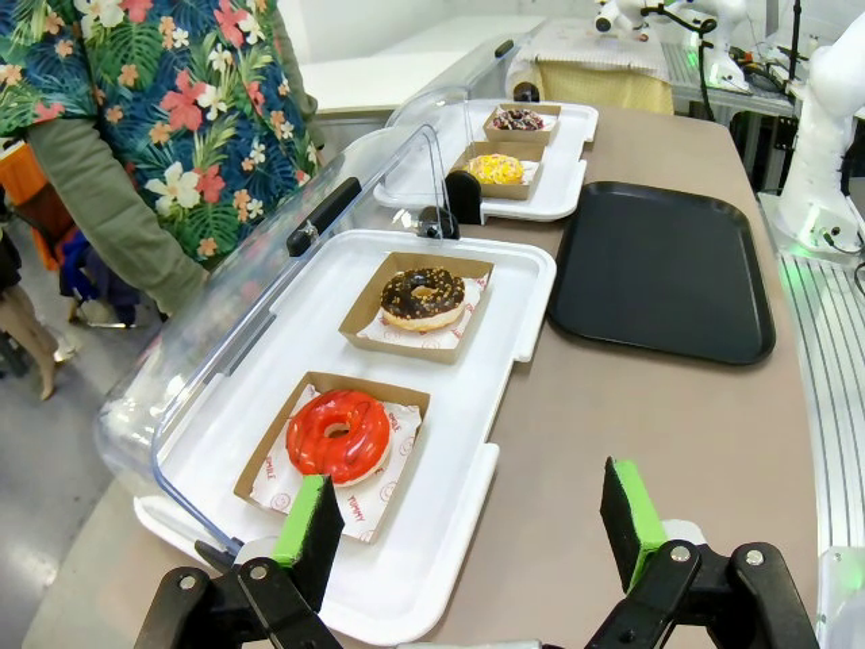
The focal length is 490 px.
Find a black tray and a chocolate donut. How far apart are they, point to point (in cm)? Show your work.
Black tray: at (658, 269), depth ≈ 55.6 cm
Chocolate donut: at (422, 298), depth ≈ 52.1 cm
Gap in the image plane ≈ 29.1 cm
Depth gap = 55.6 − 52.1 = 3.5 cm
Total distance = √(gap in the image plane² + depth gap²) = √(29.1² + 3.5²) = 29.3 cm
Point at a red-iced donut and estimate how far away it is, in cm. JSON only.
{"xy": [338, 438], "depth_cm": 40.5}
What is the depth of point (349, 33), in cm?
184.1
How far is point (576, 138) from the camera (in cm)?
82.6
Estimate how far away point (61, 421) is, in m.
1.746
